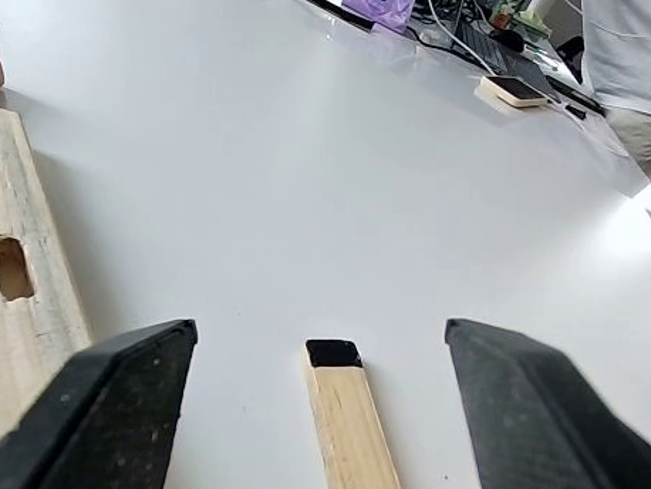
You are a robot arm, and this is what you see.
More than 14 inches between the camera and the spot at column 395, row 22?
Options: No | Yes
Yes
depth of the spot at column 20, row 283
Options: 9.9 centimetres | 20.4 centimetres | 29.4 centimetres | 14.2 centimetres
14.2 centimetres
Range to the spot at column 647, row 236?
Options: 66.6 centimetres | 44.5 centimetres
44.5 centimetres
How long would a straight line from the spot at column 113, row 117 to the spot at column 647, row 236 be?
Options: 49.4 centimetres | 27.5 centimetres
49.4 centimetres
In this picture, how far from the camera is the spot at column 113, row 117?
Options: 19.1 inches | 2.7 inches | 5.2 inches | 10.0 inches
10.0 inches
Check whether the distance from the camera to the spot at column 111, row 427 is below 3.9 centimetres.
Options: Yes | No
No
